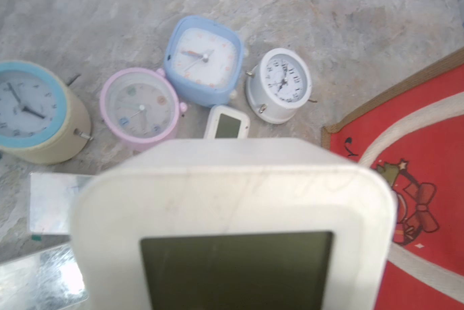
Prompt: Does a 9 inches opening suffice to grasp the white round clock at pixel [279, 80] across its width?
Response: yes

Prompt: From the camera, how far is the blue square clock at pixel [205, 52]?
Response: Depth: 11.3 inches.

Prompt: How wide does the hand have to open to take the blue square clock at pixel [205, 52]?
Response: Something like 3.5 inches.

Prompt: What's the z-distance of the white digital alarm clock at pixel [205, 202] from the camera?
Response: That's 1.9 inches.

